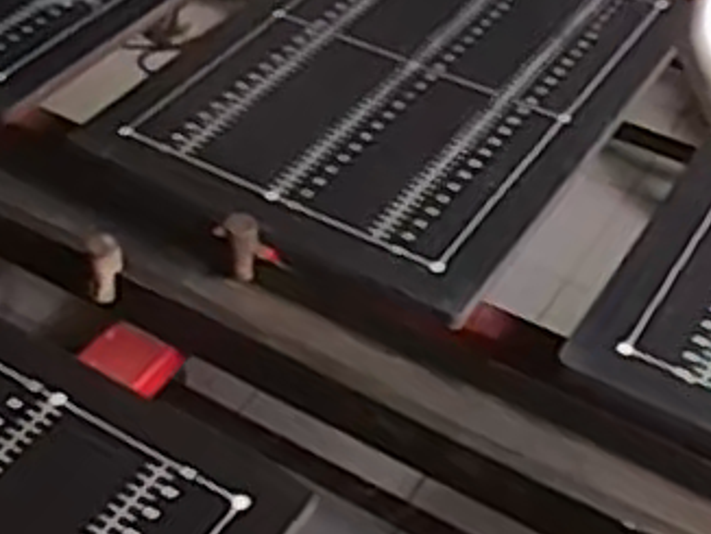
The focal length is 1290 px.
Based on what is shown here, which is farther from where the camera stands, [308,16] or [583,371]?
[308,16]

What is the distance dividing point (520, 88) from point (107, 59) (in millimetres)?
434

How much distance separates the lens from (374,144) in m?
1.247

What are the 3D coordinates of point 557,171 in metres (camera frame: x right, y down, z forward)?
(0.186, -0.089, 1.197)

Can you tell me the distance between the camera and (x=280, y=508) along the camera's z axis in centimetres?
89.7

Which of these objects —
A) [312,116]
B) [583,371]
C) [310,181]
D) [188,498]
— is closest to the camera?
[188,498]

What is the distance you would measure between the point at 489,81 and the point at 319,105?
183 mm

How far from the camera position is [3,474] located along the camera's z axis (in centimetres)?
90.5

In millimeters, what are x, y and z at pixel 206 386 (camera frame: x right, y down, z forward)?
(-264, 211, 2284)

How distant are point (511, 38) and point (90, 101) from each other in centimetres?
45.3

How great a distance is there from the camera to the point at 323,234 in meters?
1.092

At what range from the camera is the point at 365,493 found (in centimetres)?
195.6

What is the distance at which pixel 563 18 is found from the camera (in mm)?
1418

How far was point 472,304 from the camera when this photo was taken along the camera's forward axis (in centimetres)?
105.5

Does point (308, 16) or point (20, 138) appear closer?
point (20, 138)

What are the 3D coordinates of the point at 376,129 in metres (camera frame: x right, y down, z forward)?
(0.020, -0.133, 1.247)

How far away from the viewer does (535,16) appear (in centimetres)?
141.8

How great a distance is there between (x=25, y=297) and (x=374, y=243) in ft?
4.726

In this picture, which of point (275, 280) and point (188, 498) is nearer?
point (188, 498)

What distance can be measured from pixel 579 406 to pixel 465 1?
0.594m

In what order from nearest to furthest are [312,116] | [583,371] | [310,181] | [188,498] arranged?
[188,498] → [583,371] → [310,181] → [312,116]

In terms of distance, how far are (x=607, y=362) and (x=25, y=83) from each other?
677 mm

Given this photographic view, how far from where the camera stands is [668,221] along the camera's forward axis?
1.145 metres
